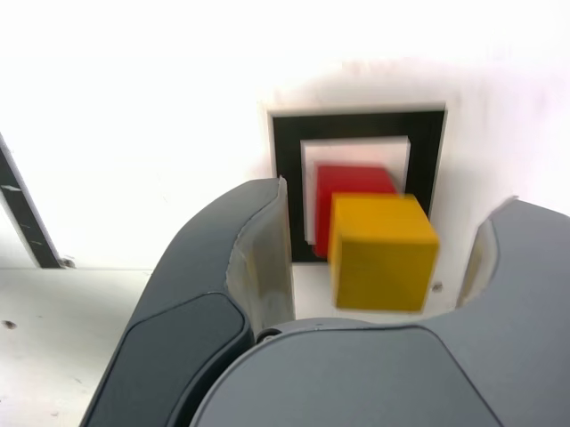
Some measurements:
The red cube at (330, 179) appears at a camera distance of 19.3cm.
